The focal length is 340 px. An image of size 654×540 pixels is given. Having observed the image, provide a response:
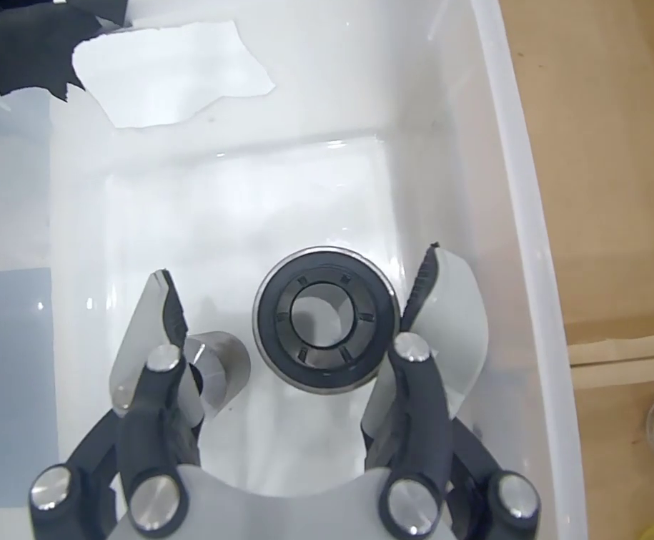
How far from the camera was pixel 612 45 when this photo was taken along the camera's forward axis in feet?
0.664

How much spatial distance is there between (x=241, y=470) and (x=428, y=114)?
0.198 meters

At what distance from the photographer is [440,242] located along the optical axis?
153mm

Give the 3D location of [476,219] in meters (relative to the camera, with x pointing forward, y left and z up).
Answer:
(0.118, -0.050, 0.017)

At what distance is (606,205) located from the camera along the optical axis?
0.632ft

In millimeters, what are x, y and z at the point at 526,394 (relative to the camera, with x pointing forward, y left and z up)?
(100, -56, -35)

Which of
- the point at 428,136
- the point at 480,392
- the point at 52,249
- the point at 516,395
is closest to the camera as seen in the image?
the point at 516,395

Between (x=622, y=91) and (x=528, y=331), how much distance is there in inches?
7.87

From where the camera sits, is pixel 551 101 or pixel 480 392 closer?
pixel 480 392

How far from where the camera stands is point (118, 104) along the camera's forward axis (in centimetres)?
14.1

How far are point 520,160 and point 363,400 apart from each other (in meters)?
0.137

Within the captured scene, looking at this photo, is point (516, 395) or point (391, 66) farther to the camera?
point (391, 66)

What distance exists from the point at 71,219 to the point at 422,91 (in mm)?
205

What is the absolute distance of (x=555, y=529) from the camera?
0.295 feet

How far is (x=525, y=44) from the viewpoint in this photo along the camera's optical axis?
20.2cm

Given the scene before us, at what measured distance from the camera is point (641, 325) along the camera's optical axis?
0.611ft

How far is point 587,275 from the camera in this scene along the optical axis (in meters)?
0.189

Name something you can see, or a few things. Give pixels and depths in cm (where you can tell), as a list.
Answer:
- bearing (281, 355): 11.7 cm
- clear bin (515, 192)
